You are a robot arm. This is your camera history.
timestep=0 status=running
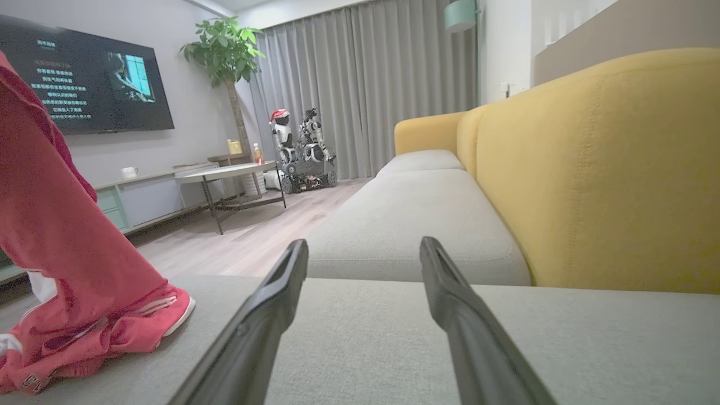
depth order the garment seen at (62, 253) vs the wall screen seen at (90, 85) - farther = wall screen
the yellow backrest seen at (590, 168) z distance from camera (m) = 0.416
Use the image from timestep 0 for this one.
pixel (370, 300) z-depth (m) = 0.390
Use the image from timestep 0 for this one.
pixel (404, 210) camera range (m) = 0.804
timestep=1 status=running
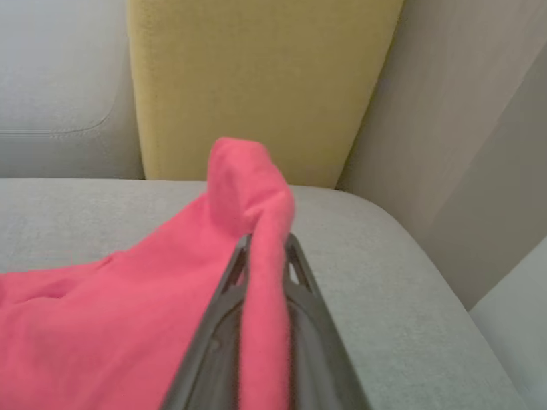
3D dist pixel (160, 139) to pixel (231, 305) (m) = 0.386
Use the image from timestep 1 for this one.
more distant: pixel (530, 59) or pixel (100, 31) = pixel (100, 31)
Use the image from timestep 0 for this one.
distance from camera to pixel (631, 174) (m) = 0.393
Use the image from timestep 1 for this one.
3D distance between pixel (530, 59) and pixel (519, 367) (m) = 0.505
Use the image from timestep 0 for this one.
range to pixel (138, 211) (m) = 2.039
